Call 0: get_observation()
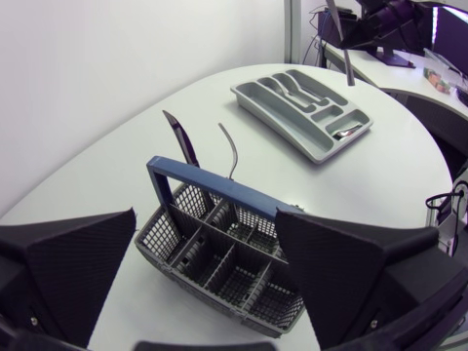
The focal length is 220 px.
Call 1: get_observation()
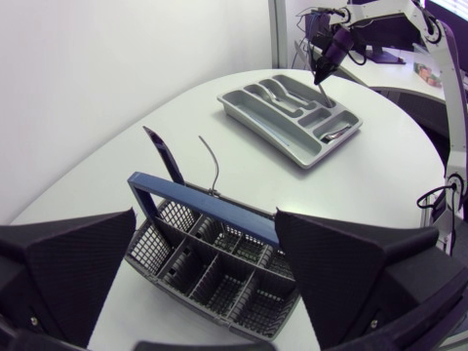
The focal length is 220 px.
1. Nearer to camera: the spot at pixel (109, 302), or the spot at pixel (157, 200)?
spot at pixel (109, 302)
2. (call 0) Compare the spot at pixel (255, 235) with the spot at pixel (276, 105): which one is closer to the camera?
spot at pixel (255, 235)
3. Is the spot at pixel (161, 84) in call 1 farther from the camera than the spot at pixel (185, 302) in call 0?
yes
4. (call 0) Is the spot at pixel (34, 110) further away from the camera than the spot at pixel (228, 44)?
no
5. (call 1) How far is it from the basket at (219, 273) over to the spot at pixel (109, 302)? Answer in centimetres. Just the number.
22
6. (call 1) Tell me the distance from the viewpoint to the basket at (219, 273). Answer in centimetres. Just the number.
30
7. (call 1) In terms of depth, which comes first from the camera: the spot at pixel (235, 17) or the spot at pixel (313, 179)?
spot at pixel (313, 179)
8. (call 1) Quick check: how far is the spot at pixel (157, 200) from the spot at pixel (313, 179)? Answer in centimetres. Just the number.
35
